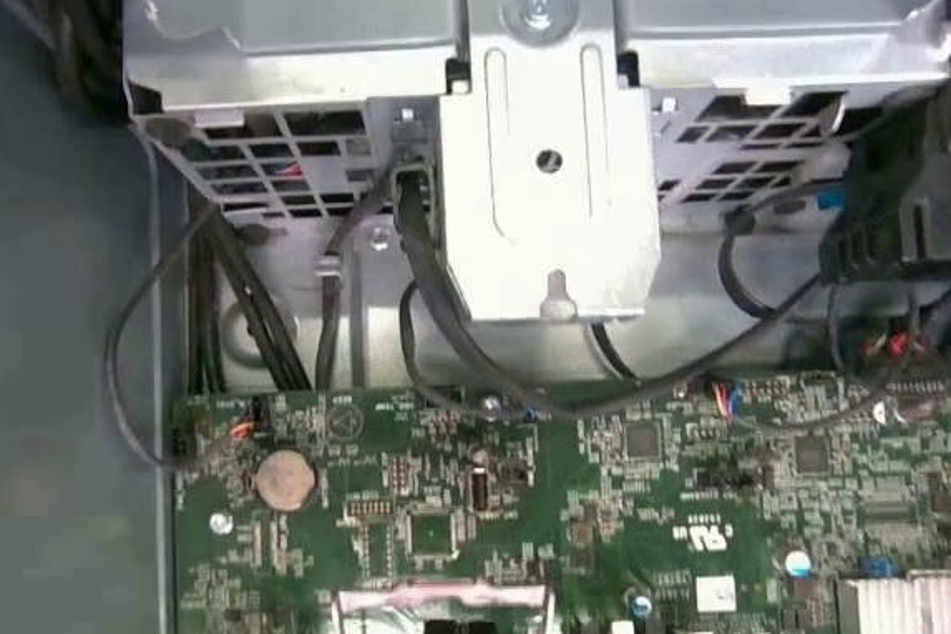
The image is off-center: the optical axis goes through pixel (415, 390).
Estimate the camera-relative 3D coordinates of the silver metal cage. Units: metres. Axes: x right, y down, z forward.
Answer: 0.031, -0.054, 0.149
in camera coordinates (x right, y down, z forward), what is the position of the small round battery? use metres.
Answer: -0.045, 0.030, 0.222
